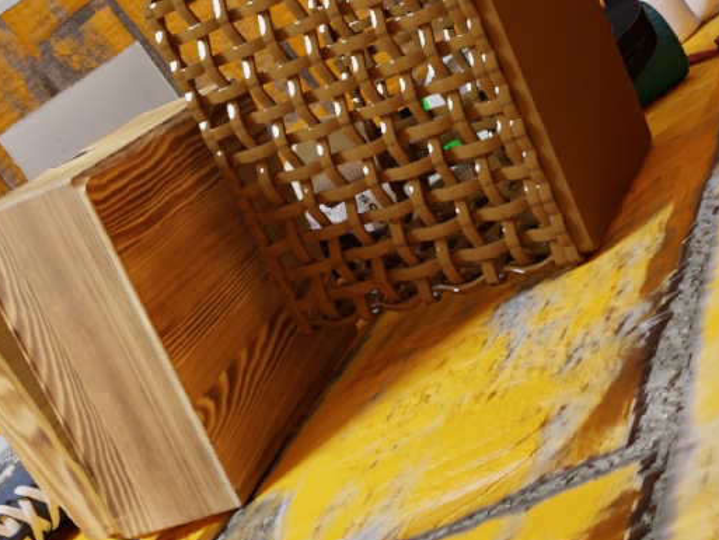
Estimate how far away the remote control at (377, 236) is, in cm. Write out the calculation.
Edges: (320, 246), (433, 246)
True size parallel to the image plane ≈ 9.3 cm
Apparent size = 433 - 320 = 113 px
Focal length ≈ 1290 px
Distance = focal length · true size / apparent size = 1290 · 9.3 / 113 = 106.2 cm
